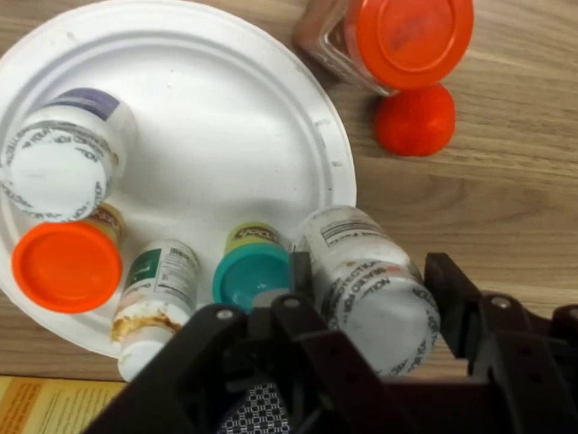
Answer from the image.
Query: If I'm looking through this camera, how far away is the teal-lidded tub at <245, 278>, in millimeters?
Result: Close to 245 millimeters.
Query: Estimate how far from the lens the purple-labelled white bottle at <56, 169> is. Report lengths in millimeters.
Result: 174 millimeters.
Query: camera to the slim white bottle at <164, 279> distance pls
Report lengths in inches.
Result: Roughly 9.2 inches.
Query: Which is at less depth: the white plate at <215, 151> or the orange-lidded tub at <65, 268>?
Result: Looks like the orange-lidded tub.
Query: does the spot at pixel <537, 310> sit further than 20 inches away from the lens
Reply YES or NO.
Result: NO
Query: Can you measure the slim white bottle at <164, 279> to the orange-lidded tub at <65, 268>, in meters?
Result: Approximately 0.049 meters.
